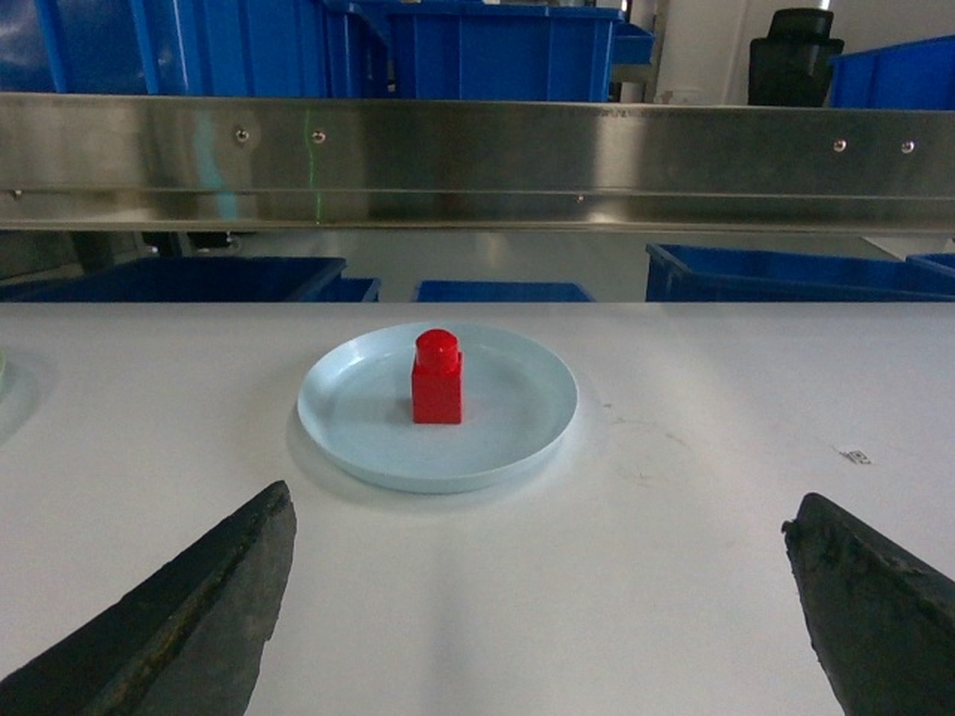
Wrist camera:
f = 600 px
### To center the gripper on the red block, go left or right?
left

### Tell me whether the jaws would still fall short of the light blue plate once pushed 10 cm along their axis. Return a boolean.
true

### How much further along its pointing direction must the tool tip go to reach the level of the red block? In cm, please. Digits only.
24.2

